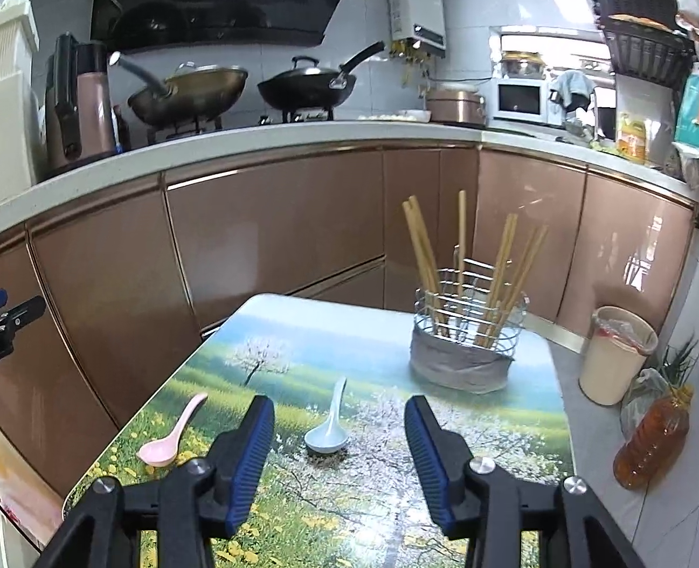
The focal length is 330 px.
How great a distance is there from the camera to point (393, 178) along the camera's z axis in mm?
896

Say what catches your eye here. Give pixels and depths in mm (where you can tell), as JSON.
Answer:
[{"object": "wire basket", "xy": [468, 329]}, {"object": "cream bin", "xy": [616, 353], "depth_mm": 778}, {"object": "blue spoon", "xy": [329, 426], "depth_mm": 368}]

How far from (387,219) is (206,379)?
659 mm

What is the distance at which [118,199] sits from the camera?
441 mm

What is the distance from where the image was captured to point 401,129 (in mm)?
842

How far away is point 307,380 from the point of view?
459 mm

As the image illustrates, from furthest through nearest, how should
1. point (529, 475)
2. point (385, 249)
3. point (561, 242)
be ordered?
1. point (561, 242)
2. point (385, 249)
3. point (529, 475)

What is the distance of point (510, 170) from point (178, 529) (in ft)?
4.487

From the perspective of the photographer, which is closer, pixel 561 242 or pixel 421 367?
pixel 421 367

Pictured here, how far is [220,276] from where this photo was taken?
63.0cm

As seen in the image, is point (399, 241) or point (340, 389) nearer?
point (340, 389)

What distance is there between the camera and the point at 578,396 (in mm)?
927

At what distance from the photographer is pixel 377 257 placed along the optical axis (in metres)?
0.954

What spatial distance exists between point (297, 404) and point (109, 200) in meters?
0.447

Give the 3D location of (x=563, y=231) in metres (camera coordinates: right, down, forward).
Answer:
(0.804, -0.215, 1.050)

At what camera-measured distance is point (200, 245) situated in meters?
0.579

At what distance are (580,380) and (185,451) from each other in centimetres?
124.9

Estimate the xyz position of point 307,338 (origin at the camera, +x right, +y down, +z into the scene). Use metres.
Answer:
(-0.071, 0.091, 0.551)
